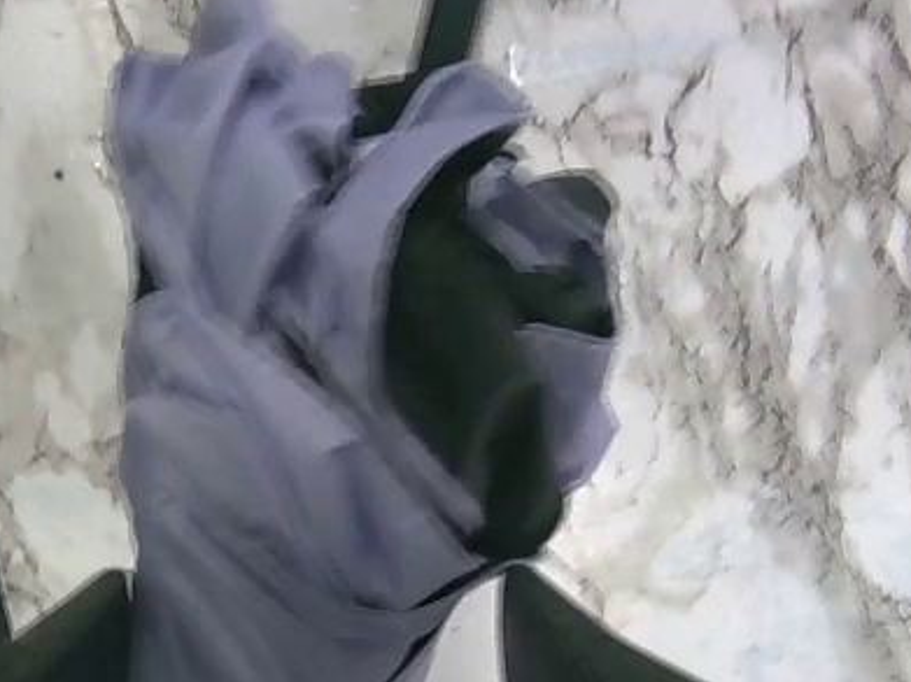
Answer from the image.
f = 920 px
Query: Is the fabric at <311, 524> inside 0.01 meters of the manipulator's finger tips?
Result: No
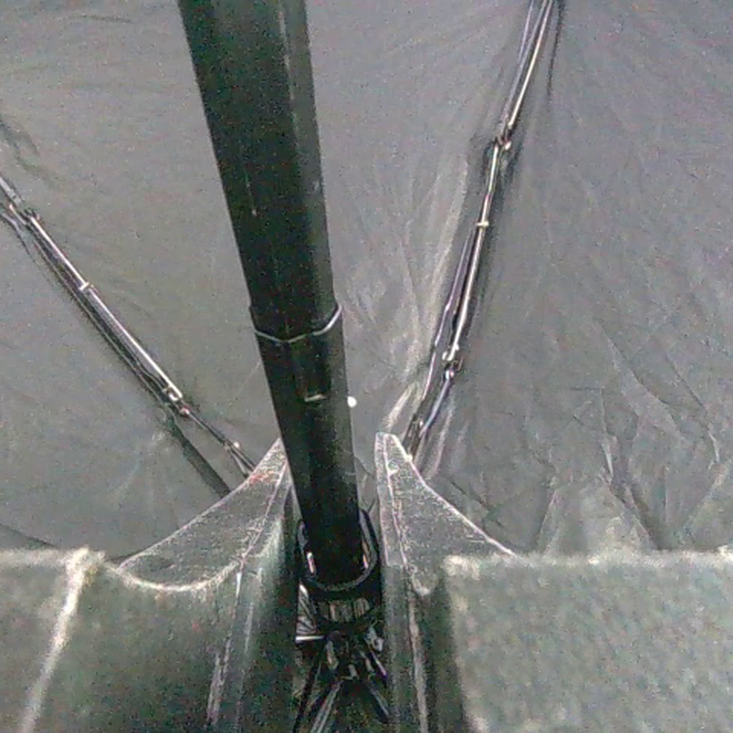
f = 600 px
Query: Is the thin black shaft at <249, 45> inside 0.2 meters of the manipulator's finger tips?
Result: Yes
